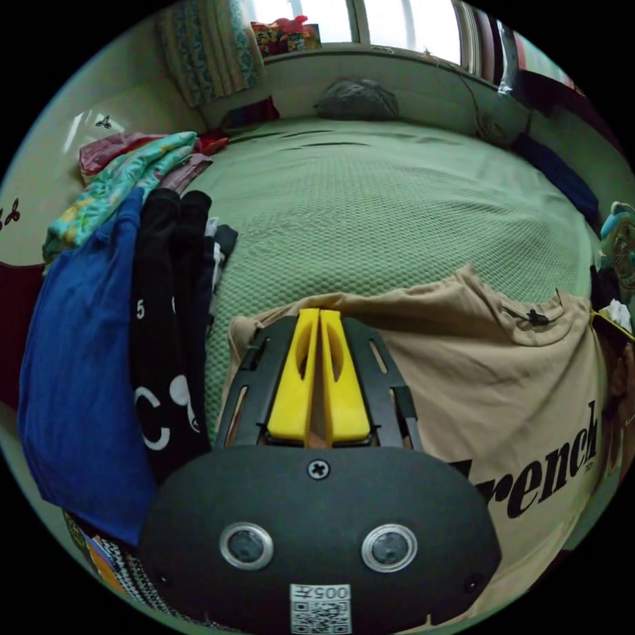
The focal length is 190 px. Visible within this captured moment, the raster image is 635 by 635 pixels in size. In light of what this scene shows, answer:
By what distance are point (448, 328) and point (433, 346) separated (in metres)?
0.025

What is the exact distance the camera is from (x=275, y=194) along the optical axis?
0.276 m

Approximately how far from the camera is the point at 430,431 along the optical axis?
11.5 cm

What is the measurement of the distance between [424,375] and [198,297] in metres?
0.189

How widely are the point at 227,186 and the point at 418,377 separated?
0.477 m

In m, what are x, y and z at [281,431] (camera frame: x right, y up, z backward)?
(-0.013, -0.040, -0.061)

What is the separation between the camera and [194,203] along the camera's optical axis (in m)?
0.139

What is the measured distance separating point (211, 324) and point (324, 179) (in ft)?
0.938

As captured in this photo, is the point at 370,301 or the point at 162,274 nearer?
the point at 162,274

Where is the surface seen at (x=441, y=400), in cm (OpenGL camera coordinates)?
(9.6, -6.4, -12.4)

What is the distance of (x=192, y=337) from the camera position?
120mm

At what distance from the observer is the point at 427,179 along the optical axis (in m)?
0.265

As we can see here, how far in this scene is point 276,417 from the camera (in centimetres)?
6.6

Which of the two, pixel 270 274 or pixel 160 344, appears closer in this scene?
pixel 160 344

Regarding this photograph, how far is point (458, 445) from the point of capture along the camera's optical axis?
0.105 m

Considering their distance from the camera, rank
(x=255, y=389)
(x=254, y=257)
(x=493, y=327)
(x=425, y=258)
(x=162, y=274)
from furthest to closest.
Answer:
(x=254, y=257) > (x=425, y=258) > (x=493, y=327) > (x=162, y=274) > (x=255, y=389)

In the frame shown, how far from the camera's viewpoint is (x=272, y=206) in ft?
0.840

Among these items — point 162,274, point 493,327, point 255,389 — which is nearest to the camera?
point 255,389

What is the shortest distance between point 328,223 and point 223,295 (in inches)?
5.70

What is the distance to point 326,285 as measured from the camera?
0.573 feet

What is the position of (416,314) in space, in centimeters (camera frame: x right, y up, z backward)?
(8.5, 0.3, -15.4)

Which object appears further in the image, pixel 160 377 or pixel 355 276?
pixel 355 276

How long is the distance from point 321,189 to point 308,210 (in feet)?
0.206
